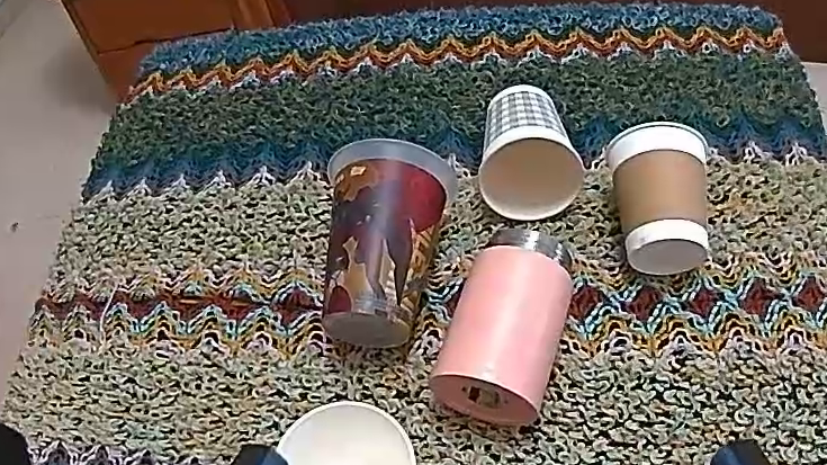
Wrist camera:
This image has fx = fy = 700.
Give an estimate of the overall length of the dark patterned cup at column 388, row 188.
The span of the dark patterned cup at column 388, row 188 along its longest direction is 13.0 centimeters.

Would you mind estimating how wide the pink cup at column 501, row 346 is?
Measured across, the pink cup at column 501, row 346 comes to 6.1 centimeters.

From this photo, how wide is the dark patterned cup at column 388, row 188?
Side to side, the width of the dark patterned cup at column 388, row 188 is about 6.8 centimeters.

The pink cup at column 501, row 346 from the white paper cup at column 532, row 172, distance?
The distance from the pink cup at column 501, row 346 to the white paper cup at column 532, row 172 is 14.2 centimeters.

